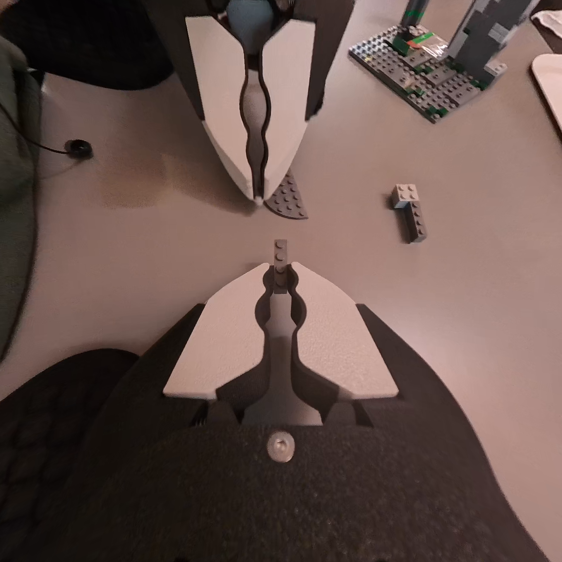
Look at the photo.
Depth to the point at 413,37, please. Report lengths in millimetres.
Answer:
264 mm
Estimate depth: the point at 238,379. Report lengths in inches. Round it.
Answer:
3 in
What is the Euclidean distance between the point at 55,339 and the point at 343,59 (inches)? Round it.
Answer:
15 in
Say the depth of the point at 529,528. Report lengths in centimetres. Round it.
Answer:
14 cm
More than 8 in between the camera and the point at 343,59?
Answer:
yes
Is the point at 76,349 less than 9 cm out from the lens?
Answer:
no
